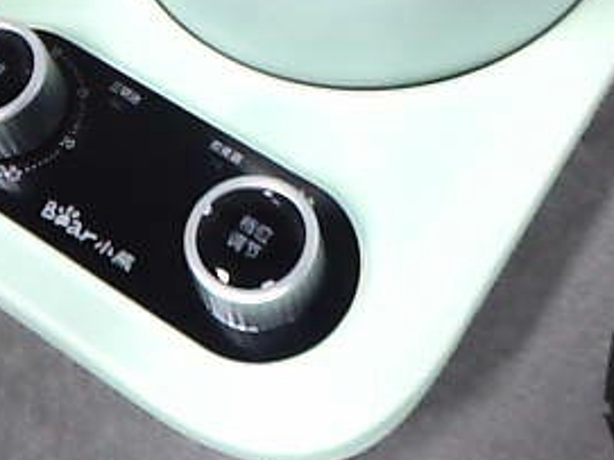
Operator: Could you check if the spot at (x=64, y=32) is closer to the camera than 200 millimetres? Format: JSON
Robot: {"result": false}
Operator: Could you check if the spot at (x=329, y=103) is closer to the camera than 600 millimetres? Format: JSON
Robot: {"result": true}
Operator: Could you check if the spot at (x=60, y=218) is closer to the camera than 400 millimetres? Format: JSON
Robot: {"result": true}
Operator: Could you check if the spot at (x=533, y=422) is closer to the camera than 500 millimetres? Format: JSON
Robot: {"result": true}
Operator: Could you check if the spot at (x=513, y=243) is closer to the camera than 400 millimetres? Format: JSON
Robot: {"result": true}
Operator: Could you check if the spot at (x=293, y=329) is closer to the camera than 500 millimetres? Format: JSON
Robot: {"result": true}
Operator: Is the separation between the spot at (x=395, y=248) and the camera under 600 millimetres? Format: JSON
Robot: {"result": true}
